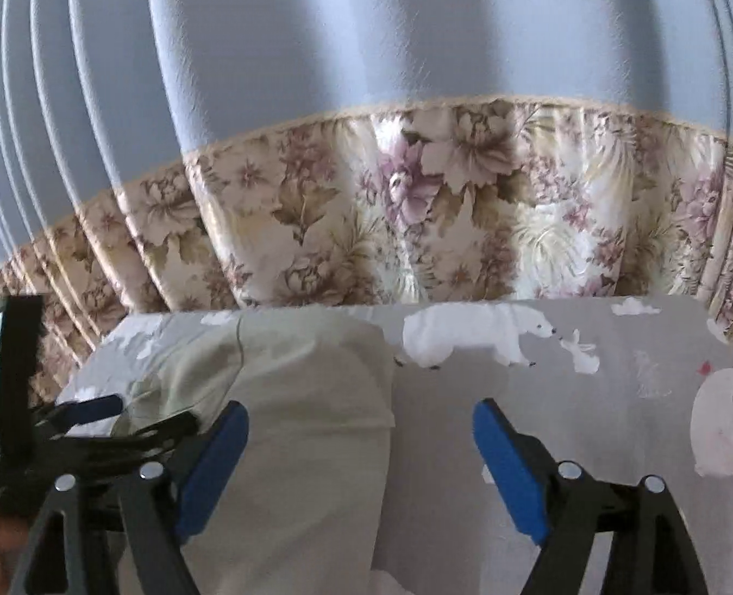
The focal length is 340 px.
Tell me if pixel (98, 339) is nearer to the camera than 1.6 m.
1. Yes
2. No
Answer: 1. Yes
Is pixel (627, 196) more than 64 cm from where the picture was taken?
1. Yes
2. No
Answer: 2. No
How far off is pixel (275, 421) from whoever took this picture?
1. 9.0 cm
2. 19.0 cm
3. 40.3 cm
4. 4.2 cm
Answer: 2. 19.0 cm
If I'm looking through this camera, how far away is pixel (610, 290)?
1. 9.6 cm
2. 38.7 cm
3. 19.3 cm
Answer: 2. 38.7 cm
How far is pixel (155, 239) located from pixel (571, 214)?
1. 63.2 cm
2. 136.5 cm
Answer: 1. 63.2 cm
